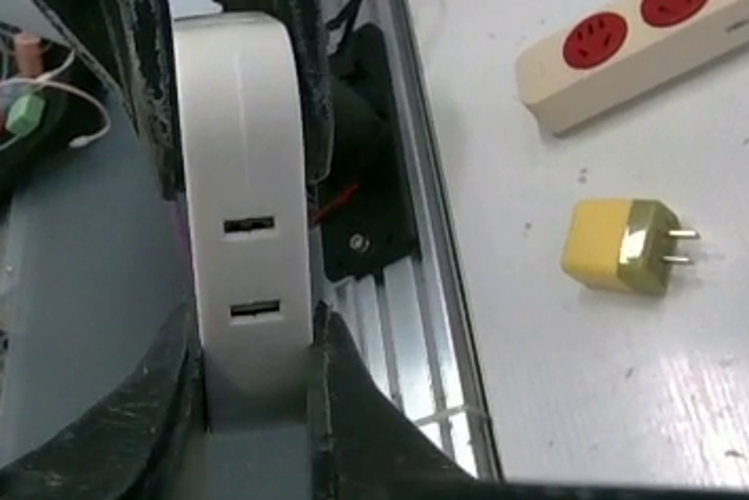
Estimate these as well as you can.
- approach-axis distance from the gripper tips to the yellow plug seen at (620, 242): 16.5 cm
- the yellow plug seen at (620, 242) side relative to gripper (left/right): right
